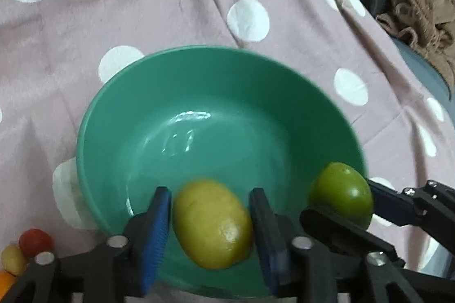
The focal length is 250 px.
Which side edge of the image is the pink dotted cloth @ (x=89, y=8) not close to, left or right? right
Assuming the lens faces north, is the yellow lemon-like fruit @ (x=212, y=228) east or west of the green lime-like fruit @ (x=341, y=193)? west
